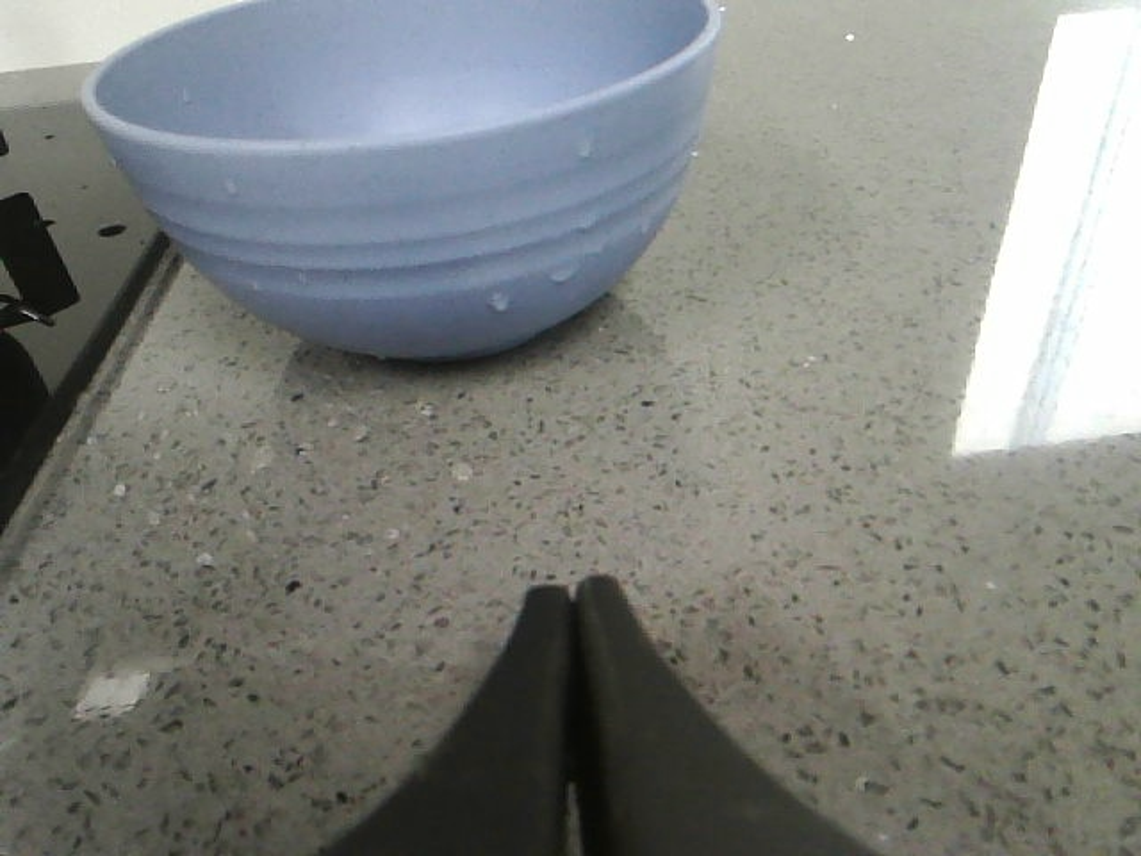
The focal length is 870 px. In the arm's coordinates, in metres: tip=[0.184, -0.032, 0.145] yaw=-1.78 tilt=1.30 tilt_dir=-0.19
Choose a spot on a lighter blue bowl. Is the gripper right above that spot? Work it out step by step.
Lighter blue bowl: pixel (414, 179)
Spot straight below the gripper: (601, 780)
Error right in the picture ≈ -0.026 m
Error up in the picture ≈ 0.077 m
Picture right, in the arm's axes = (cos(yaw), sin(yaw)) = (cos(-1.78), sin(-1.78)) = (-0.208, -0.978)
Picture up, in the arm's axes = (-sin(yaw), cos(yaw)) = (0.978, -0.208)
Move = error right * picture right + error up * picture up = -0.026 * (-0.208, -0.978) + 0.077 * (0.978, -0.208) = (0.081, 0.009) m
Target = tip + move = (0.184, -0.032) + (0.081, 0.009) = (0.265, -0.023) m
Length of the move = sqrt(0.081^2 + 0.009^2) = 0.081 m
Lined up (within 0.02 m)? 0.081 >= 0.02, so no
